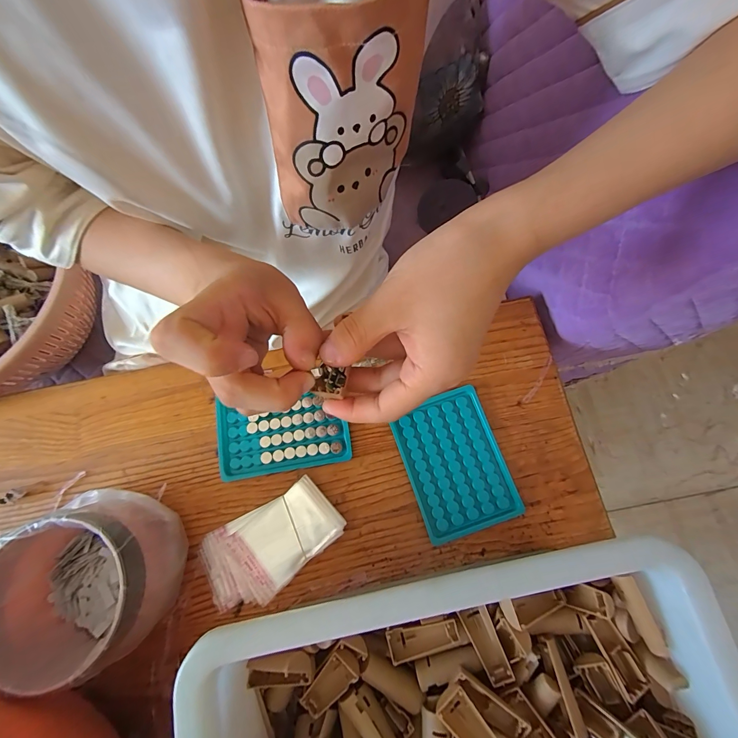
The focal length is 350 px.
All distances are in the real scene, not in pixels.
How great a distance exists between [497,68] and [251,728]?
0.69 metres

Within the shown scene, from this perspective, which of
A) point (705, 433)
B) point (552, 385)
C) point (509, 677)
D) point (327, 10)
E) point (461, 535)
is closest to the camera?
point (327, 10)

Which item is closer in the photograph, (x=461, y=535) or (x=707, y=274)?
(x=707, y=274)

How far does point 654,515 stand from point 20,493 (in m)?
1.13

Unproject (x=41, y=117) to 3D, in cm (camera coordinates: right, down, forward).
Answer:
(-16.3, -12.5, 17.1)

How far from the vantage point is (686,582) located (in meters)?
0.20

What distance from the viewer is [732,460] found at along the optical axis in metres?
0.81

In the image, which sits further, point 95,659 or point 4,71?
point 95,659

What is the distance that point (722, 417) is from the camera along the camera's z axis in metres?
0.83

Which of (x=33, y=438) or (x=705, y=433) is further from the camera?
(x=705, y=433)

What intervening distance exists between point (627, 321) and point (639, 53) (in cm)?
21.3

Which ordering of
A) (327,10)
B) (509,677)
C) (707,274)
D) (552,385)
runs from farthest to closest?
(552,385), (707,274), (509,677), (327,10)

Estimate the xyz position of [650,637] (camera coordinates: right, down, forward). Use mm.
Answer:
(180, 172, 221)

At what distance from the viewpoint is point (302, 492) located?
0.33 m

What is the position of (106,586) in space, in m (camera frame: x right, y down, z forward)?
(-0.237, 0.197, 0.312)

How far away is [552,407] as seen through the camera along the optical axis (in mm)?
355

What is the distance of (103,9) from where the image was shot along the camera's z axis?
0.15 metres

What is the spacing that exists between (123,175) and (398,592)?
11.96 inches

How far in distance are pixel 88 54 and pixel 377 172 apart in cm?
14.8

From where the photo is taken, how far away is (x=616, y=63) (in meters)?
0.20

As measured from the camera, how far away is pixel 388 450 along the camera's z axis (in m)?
0.35

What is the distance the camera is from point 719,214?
222 mm

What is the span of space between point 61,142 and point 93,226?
77 millimetres
